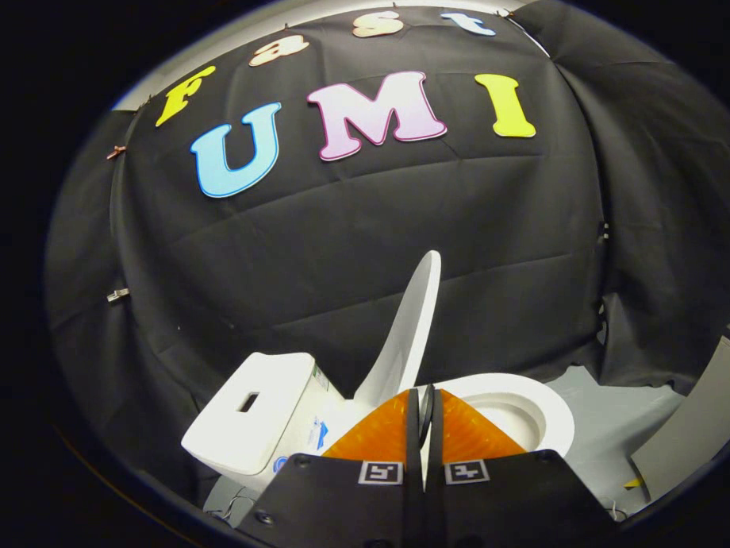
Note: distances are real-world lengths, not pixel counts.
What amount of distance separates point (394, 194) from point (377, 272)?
9.98 inches

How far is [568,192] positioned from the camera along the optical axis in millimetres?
642

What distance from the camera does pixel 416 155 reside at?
0.656 m

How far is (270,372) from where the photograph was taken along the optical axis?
1.628ft

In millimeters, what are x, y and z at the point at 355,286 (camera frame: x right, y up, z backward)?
(-27, -40, -755)

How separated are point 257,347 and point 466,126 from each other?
1043 mm

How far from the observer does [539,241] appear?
69.7 centimetres

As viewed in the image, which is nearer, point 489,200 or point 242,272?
point 489,200

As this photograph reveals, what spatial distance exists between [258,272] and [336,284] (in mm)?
246

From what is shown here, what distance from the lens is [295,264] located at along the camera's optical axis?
74.4 centimetres

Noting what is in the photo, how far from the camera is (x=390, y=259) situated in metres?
0.734

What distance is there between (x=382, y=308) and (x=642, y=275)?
3.096 feet

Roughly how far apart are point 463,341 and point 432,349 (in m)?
0.113

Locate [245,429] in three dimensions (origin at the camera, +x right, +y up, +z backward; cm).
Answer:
(-20.9, -26.6, -30.9)

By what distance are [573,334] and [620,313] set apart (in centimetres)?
24.8

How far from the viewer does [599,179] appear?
0.610m

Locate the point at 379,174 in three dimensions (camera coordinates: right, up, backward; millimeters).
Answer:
(28, 316, -676)

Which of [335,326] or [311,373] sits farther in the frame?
[335,326]

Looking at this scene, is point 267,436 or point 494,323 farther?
point 494,323

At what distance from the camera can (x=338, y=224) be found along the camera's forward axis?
0.714 metres

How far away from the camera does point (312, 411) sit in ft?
1.358
